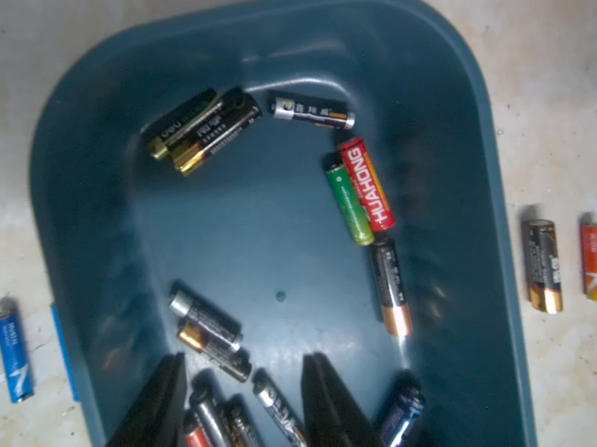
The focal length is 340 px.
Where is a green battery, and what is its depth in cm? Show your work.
Location: (339, 180)
Endpoints: (333, 164), (366, 245)
Size in the image = sqrt((366 - 333)**2 + (245 - 164)**2) = 87 px
Physical size ~ 4.5 cm
Depth = focal length * physical size / size in the image = 340 * 4.5 / 87 = 17.6 cm
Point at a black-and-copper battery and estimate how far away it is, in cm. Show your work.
Location: (542, 267)
Endpoints: (536, 219), (548, 313)
Size in the image = sqrt((548 - 536)**2 + (313 - 219)**2) = 95 px
Physical size ~ 5.2 cm
Depth = focal length * physical size / size in the image = 340 * 5.2 / 95 = 18.6 cm
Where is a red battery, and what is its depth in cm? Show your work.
Location: (352, 150)
Endpoints: (349, 140), (386, 229)
Size in the image = sqrt((386 - 349)**2 + (229 - 140)**2) = 96 px
Physical size ~ 4.8 cm
Depth = focal length * physical size / size in the image = 340 * 4.8 / 96 = 17.0 cm
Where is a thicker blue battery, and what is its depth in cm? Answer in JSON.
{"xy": [6, 317], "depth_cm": 16.6}
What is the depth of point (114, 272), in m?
0.148
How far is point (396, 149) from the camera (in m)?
0.173
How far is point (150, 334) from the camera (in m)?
0.171
